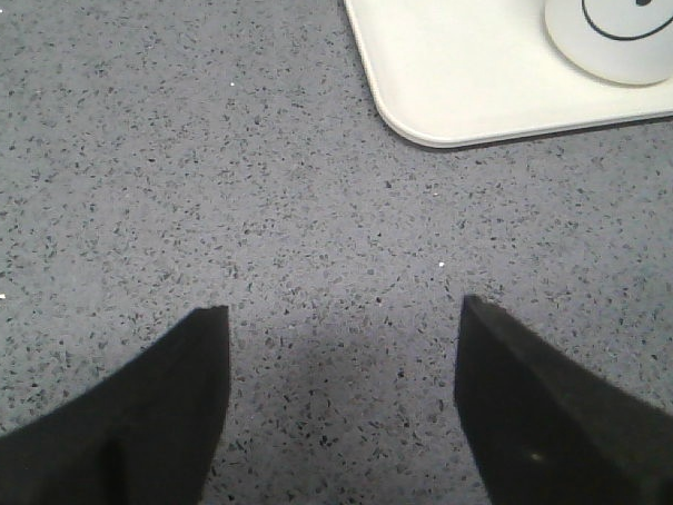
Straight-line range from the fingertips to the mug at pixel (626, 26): 0.24 m.
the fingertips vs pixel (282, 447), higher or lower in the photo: Higher.
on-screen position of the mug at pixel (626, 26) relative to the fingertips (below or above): Above.
